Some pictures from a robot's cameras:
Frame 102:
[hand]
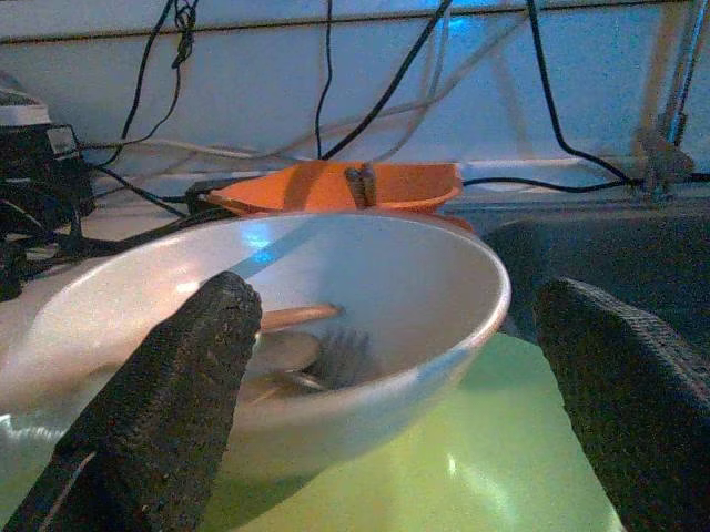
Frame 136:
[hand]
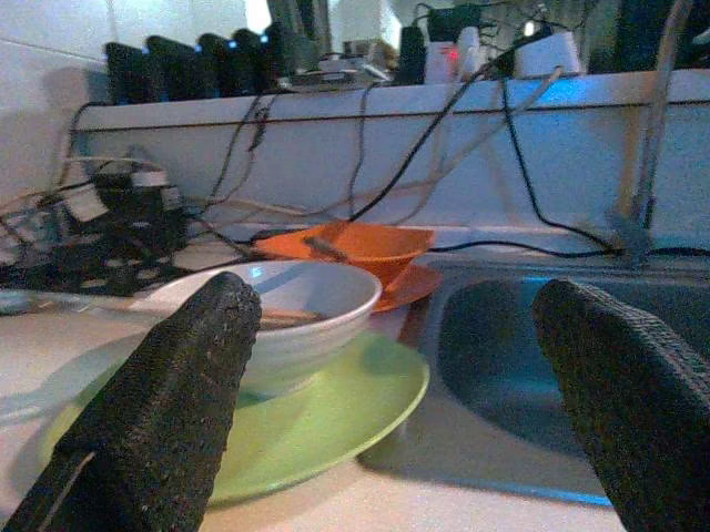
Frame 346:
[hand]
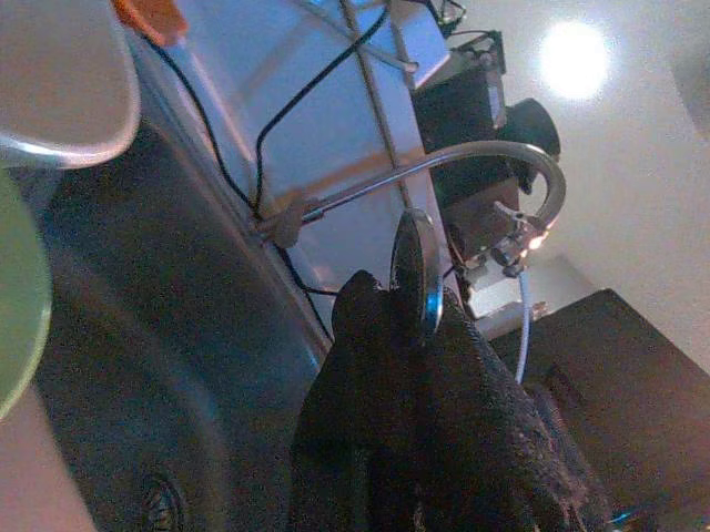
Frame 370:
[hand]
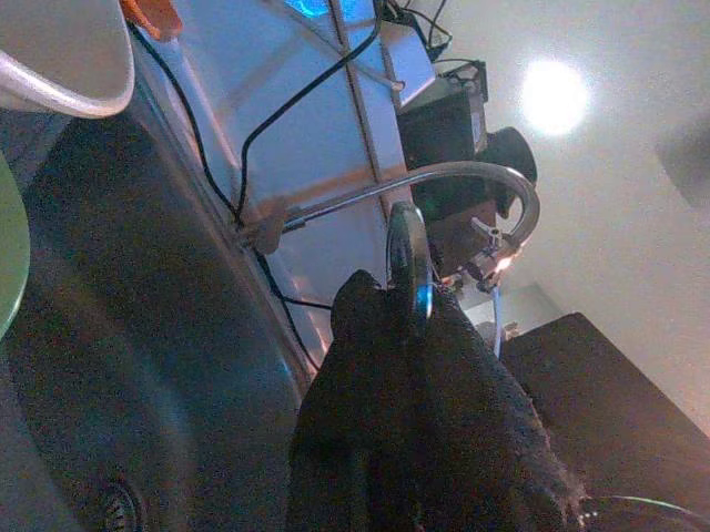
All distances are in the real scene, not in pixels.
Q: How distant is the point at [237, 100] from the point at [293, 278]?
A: About 10.6 inches, straight-line.
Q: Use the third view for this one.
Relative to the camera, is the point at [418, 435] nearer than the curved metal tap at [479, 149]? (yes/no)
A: yes
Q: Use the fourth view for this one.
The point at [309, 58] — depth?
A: The camera is 18.5 inches from the point at [309, 58].
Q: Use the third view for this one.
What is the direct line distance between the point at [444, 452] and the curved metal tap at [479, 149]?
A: ~19.0 inches
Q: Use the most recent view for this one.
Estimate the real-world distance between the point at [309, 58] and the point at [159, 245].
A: ~9.9 inches
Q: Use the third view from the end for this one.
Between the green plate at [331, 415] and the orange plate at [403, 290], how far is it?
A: Estimated: 9.2 inches.
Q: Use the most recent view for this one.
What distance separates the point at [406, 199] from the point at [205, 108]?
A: I get 10.6 inches.
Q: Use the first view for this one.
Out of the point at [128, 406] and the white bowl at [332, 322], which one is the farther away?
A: The white bowl at [332, 322] lies farther out.
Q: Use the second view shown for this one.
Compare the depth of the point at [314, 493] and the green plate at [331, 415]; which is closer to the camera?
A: I'd say the point at [314, 493].
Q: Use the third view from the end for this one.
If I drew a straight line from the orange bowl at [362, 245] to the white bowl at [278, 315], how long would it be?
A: Around 9.7 inches.
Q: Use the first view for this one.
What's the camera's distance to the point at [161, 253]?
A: About 8.7 inches from the camera.
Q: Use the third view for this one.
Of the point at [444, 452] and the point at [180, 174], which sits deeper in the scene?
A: The point at [180, 174] is further away.
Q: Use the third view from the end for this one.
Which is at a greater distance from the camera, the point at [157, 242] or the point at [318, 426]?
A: The farther one is the point at [157, 242].
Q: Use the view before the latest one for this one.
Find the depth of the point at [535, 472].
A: Around 2.2 inches.
